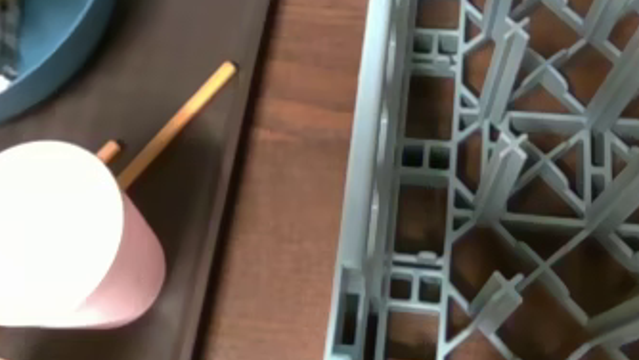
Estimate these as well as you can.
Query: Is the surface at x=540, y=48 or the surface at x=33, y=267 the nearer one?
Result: the surface at x=33, y=267
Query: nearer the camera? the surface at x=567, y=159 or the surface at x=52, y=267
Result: the surface at x=52, y=267
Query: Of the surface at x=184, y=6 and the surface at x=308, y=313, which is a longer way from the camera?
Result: the surface at x=184, y=6
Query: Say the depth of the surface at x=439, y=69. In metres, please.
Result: 0.336 m
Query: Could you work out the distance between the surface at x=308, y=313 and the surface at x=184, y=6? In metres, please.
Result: 0.204 m
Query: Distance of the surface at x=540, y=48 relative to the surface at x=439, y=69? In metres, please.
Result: 0.057 m
